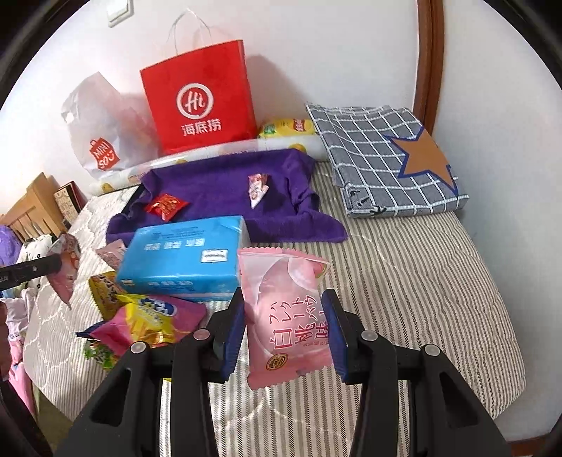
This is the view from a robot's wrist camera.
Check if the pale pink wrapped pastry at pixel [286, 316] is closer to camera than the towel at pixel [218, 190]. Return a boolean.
true
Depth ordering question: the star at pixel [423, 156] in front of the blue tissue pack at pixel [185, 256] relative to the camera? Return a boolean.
false
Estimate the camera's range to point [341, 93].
roughly 45.6 cm
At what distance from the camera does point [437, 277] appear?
roughly 23.3 cm
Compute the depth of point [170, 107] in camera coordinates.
roughly 36.1 cm
